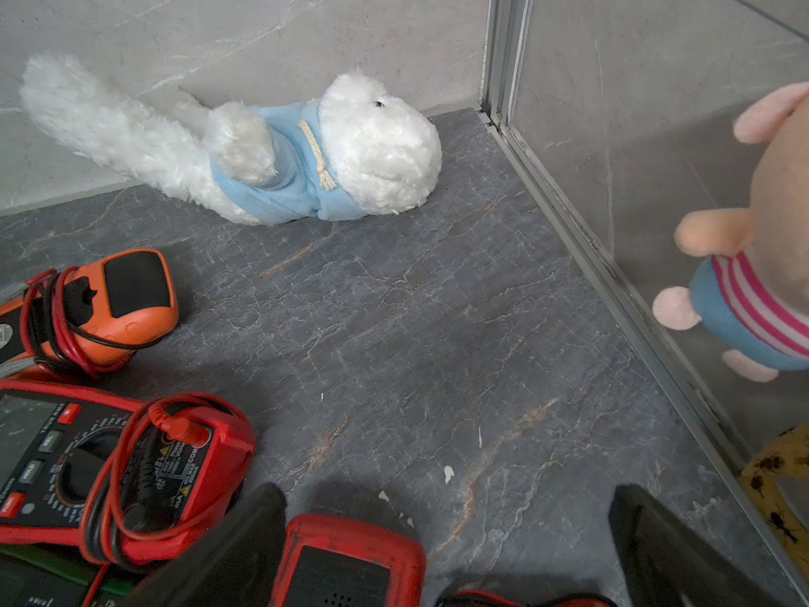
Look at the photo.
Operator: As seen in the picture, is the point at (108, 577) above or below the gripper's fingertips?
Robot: Below.
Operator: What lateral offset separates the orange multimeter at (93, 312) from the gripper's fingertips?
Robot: Left: 26.6 cm.
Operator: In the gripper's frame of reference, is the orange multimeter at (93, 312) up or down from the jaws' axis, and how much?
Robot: Down: 2.8 cm.
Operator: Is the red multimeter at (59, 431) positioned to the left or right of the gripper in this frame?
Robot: Left.
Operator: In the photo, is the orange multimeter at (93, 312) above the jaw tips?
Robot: Yes.
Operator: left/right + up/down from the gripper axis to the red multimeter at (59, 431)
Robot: Left: 23.9 cm, down: 6.7 cm.
